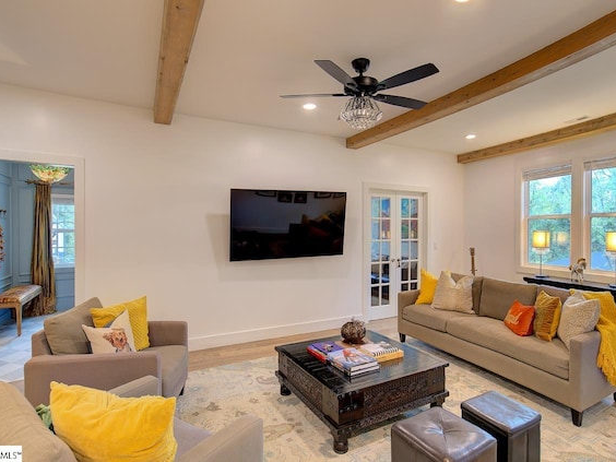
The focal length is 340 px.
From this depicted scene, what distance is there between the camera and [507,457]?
1.80 metres

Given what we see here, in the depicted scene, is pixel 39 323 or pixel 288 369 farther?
pixel 39 323

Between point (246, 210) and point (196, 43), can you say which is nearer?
point (196, 43)

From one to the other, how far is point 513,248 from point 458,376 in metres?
2.96

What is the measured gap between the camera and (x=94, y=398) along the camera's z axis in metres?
1.30

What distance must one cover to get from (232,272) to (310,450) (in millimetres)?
2457

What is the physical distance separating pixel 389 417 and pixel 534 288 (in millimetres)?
2138

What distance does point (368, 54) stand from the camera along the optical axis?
2625mm

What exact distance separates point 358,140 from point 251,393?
135 inches

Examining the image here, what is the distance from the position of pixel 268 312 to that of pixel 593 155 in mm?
4736

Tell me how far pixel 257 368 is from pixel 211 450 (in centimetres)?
226

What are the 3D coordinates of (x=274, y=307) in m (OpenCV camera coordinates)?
(-0.44, 1.03, 4.56)

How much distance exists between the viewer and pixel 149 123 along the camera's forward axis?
3.89 meters

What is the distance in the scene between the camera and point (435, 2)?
6.64ft

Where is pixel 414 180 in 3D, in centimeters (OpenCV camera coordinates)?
(179, -84, 560)

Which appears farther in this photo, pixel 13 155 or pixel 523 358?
pixel 13 155

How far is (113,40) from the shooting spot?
8.24ft

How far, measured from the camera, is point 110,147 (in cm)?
373

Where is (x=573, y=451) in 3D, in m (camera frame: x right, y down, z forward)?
(1.76, 1.46, 2.17)

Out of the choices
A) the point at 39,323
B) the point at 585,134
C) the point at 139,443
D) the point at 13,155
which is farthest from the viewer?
the point at 39,323

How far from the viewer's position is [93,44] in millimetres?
2564

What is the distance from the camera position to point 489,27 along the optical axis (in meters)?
2.25

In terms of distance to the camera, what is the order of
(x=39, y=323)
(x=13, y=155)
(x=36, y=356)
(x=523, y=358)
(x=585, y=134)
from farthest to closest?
(x=39, y=323) → (x=585, y=134) → (x=13, y=155) → (x=523, y=358) → (x=36, y=356)
